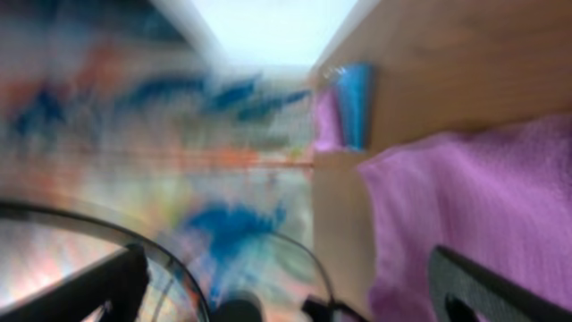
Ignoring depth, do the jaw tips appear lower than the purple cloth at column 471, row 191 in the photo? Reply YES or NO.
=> YES
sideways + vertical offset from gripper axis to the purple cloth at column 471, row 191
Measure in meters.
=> right: 0.146 m, then down: 0.045 m
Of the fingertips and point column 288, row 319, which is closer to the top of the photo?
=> the fingertips
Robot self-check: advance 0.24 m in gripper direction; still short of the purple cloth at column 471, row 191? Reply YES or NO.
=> NO
